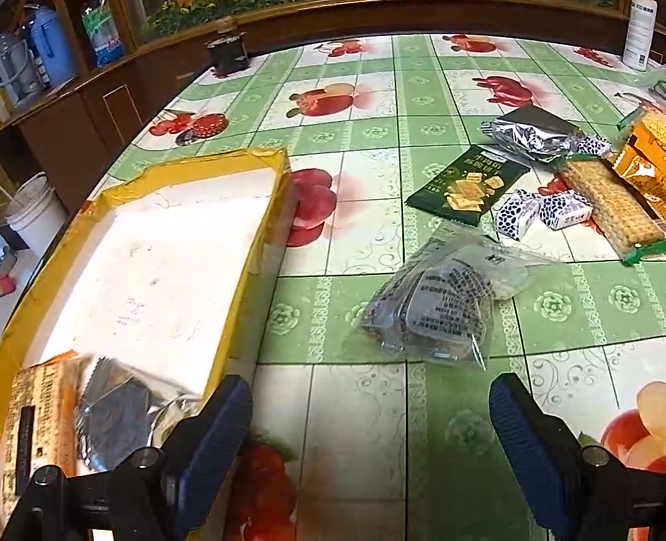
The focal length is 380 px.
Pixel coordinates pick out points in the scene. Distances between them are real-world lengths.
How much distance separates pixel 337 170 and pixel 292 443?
0.691ft

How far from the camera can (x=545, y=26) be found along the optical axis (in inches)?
37.70

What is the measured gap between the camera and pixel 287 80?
0.463 meters

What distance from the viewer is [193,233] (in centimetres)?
27.5

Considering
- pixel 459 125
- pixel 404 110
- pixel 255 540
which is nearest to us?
pixel 255 540

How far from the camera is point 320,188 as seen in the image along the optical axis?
286 millimetres

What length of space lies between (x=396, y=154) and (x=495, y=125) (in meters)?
0.085

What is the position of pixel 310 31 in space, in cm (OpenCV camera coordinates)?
(-9.2, -78.0, 107.6)

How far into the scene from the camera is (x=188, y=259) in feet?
0.843

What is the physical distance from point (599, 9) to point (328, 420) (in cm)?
151.4

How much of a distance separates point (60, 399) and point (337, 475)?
167 millimetres

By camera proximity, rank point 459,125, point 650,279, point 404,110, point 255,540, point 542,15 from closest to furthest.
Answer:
1. point 255,540
2. point 650,279
3. point 459,125
4. point 404,110
5. point 542,15

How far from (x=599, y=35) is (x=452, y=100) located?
1.185 metres

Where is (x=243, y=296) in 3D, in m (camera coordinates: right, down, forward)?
(-0.041, 0.011, 0.169)

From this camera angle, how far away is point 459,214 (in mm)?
236

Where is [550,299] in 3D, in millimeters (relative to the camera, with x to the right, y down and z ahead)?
(121, 16, 189)

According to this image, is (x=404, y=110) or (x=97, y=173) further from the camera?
(x=97, y=173)

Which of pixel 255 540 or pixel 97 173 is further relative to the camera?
pixel 97 173

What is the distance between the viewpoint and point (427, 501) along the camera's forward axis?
0.448 feet

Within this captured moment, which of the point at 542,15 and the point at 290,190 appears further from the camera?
the point at 542,15

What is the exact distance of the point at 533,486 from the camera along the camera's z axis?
0.072 m

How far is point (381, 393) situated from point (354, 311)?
51mm

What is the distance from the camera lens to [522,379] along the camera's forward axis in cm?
16.4
